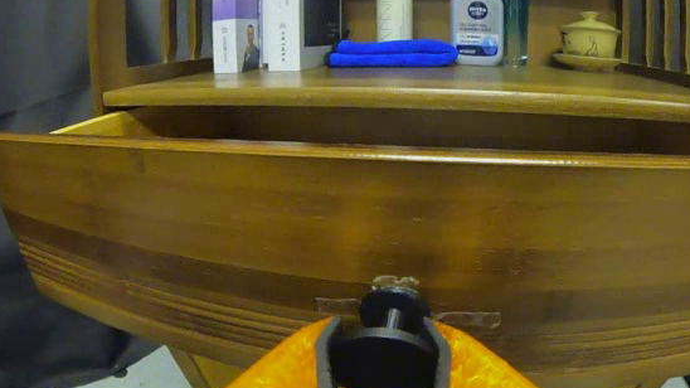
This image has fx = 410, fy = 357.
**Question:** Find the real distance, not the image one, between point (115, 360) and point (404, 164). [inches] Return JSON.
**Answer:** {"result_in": 44.2}

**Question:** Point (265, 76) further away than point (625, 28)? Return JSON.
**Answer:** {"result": false}

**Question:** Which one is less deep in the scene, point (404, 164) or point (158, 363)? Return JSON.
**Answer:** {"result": "point (404, 164)"}

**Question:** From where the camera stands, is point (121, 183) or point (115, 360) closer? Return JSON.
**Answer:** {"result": "point (121, 183)"}

